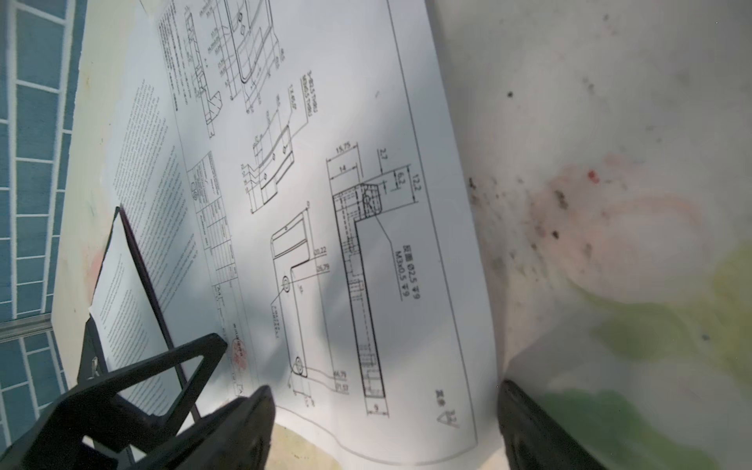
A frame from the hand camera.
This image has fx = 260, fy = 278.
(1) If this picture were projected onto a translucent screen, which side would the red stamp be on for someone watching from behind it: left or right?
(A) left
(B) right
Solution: B
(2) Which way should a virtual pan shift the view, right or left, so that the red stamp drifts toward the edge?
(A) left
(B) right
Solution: B
